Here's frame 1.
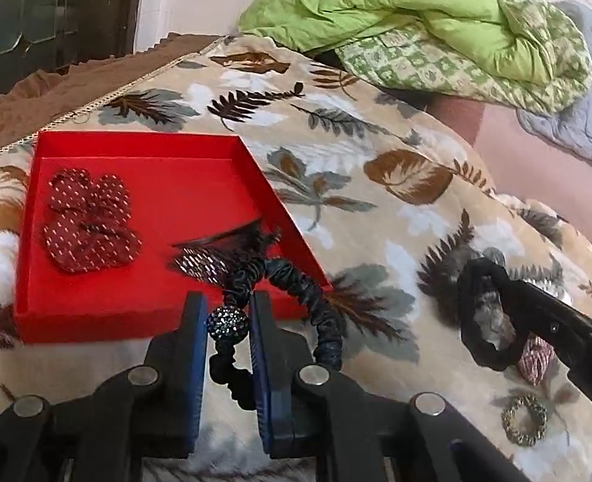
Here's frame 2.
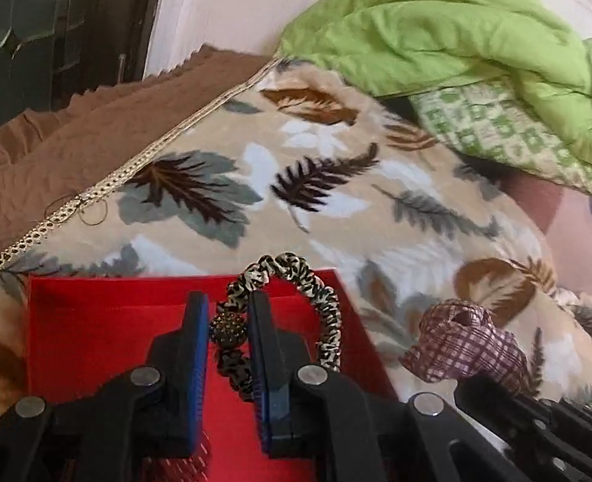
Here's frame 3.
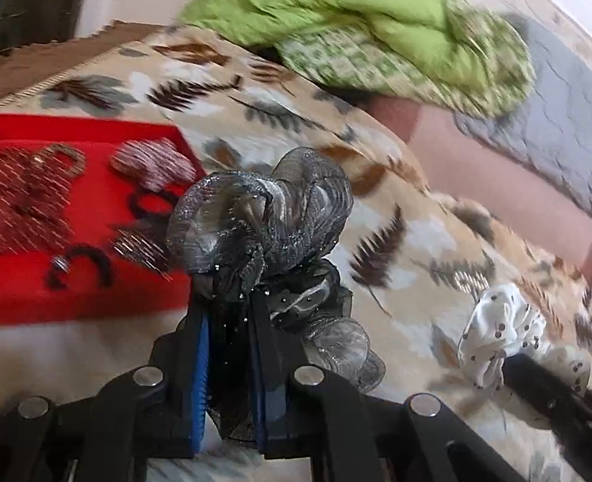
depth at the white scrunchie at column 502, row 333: 6.8 in
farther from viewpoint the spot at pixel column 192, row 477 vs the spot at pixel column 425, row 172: the spot at pixel column 425, row 172
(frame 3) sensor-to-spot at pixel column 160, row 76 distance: 21.4 in
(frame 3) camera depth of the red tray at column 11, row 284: 8.4 in
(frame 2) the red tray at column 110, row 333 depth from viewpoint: 8.9 in
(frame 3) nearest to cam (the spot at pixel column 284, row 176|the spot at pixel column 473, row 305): the spot at pixel column 284, row 176
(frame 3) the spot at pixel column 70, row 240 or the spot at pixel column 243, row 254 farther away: the spot at pixel column 70, row 240
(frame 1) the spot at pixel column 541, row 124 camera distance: 24.9 in
